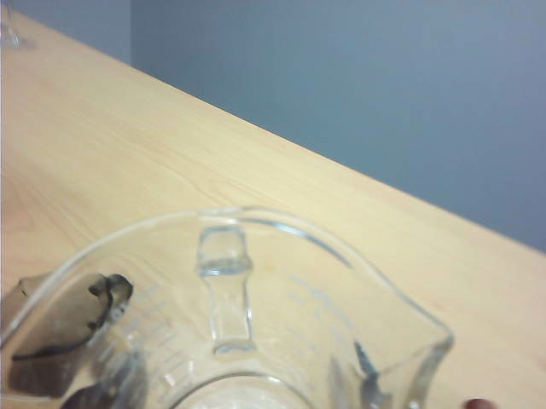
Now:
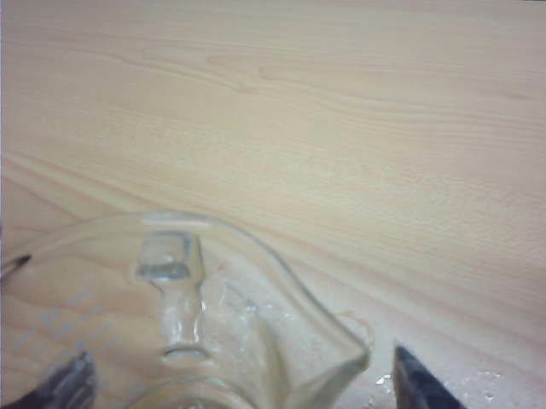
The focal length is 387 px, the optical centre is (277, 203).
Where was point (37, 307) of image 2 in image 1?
[134, 373]
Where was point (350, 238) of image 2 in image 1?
[311, 381]
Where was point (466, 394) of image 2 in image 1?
out of view
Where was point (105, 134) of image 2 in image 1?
[179, 254]
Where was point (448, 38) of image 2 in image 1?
[410, 244]
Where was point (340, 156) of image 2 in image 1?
[319, 320]
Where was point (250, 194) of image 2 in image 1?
[261, 332]
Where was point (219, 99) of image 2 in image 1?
[254, 247]
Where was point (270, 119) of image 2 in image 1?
[283, 276]
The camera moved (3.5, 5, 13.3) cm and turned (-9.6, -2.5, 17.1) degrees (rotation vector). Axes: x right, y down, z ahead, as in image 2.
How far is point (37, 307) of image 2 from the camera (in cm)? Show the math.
Same point in image 1: (134, 373)
Lens distortion: small
Corrected for the turn = (134, 373) rotated by (9.6, 2.5, -17.1) degrees = (204, 328)
Parallax in x = 204 - 37 = 167 px
Pixels from centre = 204 - 277 = -73 px
Depth = (focal length * move right - pixels from centre * move ahead) / parallax = (387 * 3.5 - (-73) * 13.3) / 167 = (1354.5 - (-970.9)) / 167 = 2325.4 / 167 = 13.9 cm
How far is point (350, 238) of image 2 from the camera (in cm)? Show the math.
Same point in image 1: (311, 381)
Lens distortion: small
Corrected for the turn = (311, 381) rotated by (9.6, 2.5, -17.1) degrees = (365, 290)
Parallax in y = 290 - 238 = 52 px
Pixels from centre = 290 - 203 = 87 px
Depth = (focal length * move down - pixels from centre * move ahead) / parallax = (387 * 5 - 87 * 13.3) / 52 = (1935 - 1157.1) / 52 = 777.9 / 52 = 15.0 cm
